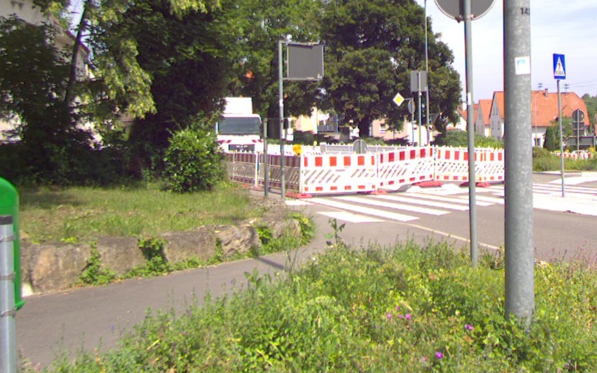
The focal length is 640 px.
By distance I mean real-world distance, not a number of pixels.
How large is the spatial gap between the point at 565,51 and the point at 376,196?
572 cm

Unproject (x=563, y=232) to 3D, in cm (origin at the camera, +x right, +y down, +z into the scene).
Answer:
(404, 68, 957)

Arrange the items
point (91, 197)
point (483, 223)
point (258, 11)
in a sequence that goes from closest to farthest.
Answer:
point (91, 197)
point (483, 223)
point (258, 11)

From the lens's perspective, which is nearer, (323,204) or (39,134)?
(39,134)

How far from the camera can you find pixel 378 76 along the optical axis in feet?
130

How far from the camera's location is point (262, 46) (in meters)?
49.0

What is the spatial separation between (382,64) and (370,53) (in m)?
1.01

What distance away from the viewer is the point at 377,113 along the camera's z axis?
42.7 metres

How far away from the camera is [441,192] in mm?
16746

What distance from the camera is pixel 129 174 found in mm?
14260

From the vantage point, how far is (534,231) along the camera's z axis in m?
9.82

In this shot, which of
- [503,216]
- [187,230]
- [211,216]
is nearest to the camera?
[187,230]

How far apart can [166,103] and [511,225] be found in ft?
22.2

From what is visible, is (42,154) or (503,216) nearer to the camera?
(503,216)

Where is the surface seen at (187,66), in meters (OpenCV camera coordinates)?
(-2.16, -2.28, 12.65)

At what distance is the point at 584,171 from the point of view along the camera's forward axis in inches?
860

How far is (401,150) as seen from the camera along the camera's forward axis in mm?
17373

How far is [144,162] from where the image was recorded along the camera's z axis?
42.1ft

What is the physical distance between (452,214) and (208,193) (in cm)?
457

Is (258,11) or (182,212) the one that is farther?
(258,11)

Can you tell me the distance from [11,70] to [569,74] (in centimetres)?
1191

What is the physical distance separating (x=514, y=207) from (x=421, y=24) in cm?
3102

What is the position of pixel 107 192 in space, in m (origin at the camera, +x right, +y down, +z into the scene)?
(-3.17, 0.07, 11.08)
